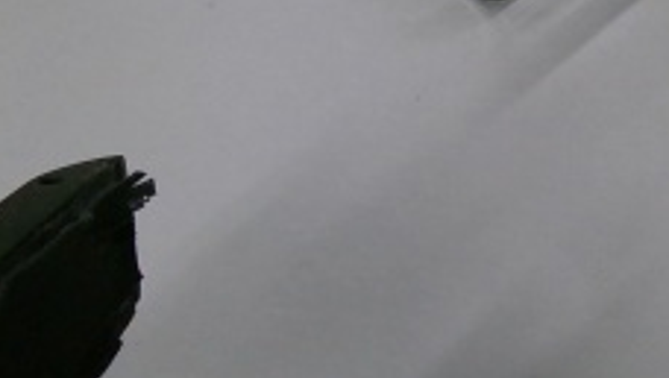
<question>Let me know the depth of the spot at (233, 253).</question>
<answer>0.172m</answer>
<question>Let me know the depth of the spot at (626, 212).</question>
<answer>0.153m</answer>
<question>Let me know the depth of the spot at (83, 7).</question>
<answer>0.224m</answer>
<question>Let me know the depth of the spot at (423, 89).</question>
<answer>0.181m</answer>
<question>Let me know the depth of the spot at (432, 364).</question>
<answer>0.148m</answer>
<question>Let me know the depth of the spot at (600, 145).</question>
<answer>0.162m</answer>
